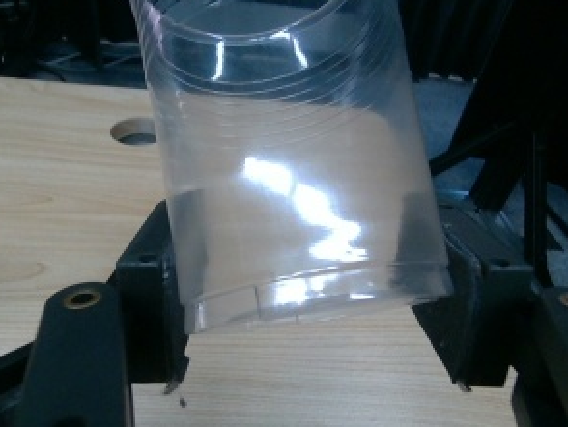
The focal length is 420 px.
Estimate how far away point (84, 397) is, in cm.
4.8
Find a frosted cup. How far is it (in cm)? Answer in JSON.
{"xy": [302, 201], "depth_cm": 7.0}
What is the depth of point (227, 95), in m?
0.073
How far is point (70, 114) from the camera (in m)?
0.389
